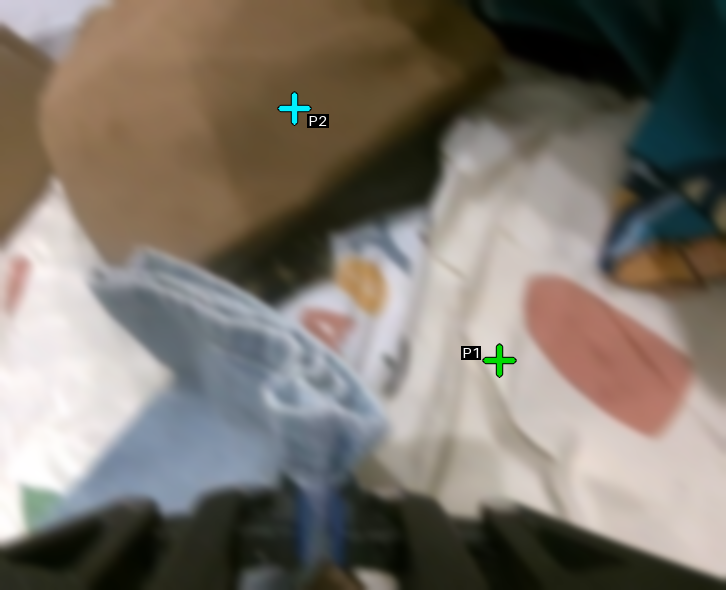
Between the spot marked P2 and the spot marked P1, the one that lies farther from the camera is the spot marked P2.
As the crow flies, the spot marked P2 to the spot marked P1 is 7.0 inches.
